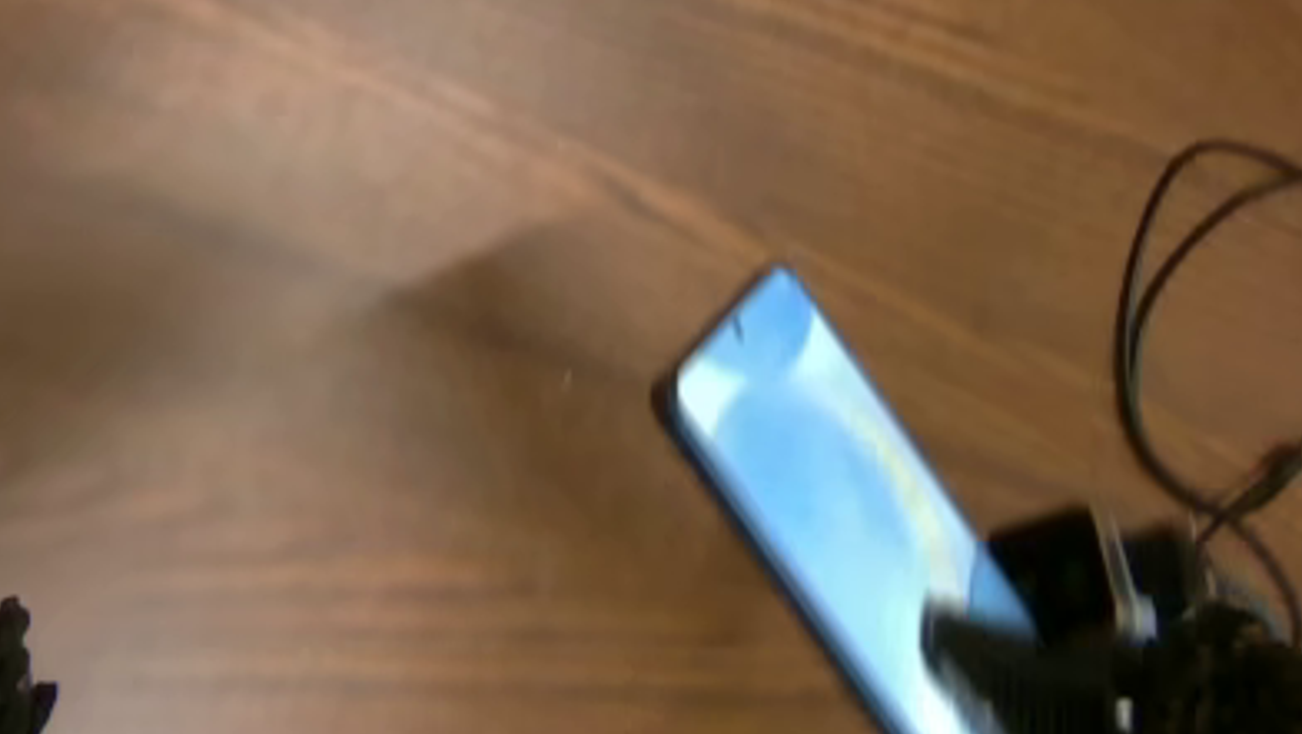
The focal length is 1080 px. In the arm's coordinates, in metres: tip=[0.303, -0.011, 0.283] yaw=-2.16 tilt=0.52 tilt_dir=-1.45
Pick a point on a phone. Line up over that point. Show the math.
Phone: pixel (775, 416)
Spot straight below the gripper: (209, 288)
Offset right in the image ≈ 0.116 m
Offset up in the image ≈ -0.017 m
Image right, in the arm's axes = (cos(yaw), sin(yaw)) = (cos(-2.16), sin(-2.16)) = (-0.556, -0.831)
Image up, in the arm's axes = (-sin(yaw), cos(yaw)) = (0.831, -0.556)
Move = offset right · image right + offset up · image up = 0.116 · (-0.556, -0.831) + (-0.017) · (0.831, -0.556) = (-0.079, -0.087) m
Target = tip + move = (0.303, -0.011) + (-0.079, -0.087) = (0.224, -0.098) m
Length of the move = √((-0.079)² + (-0.087)²) = 0.118 m
Already lined up (within 0.02 m)? 0.118 ≥ 0.02, so no
